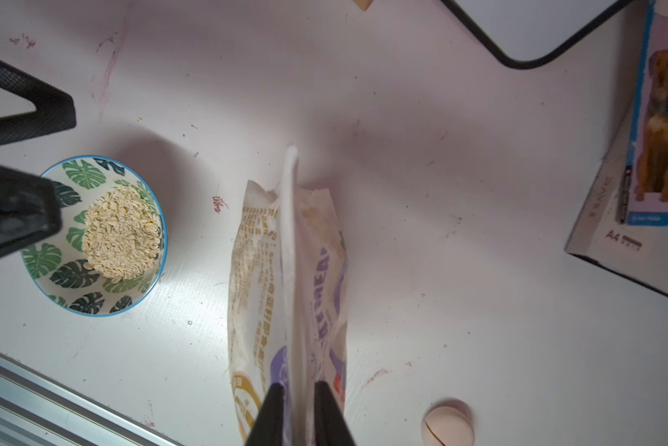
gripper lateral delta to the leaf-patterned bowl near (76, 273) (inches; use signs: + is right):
-7.9
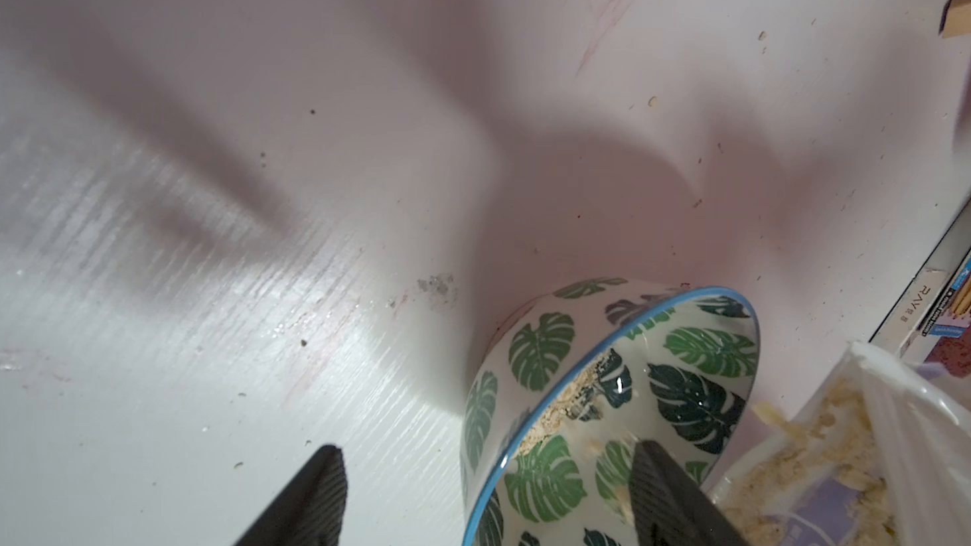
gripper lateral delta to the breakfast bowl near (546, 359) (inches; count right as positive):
+0.6
